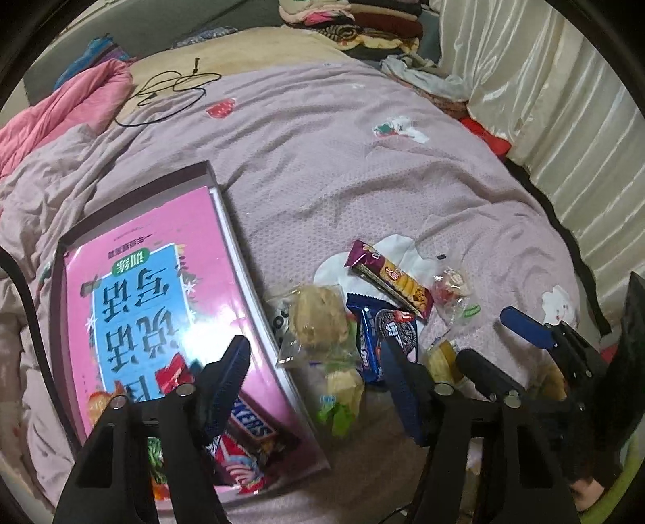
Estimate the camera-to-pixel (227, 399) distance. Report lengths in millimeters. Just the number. 83
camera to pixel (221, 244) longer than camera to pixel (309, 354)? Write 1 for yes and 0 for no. 1
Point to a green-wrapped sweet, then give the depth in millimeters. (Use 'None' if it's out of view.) (341, 397), 157 millimetres
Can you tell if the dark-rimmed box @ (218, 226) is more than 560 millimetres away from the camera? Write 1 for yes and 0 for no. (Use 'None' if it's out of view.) 0
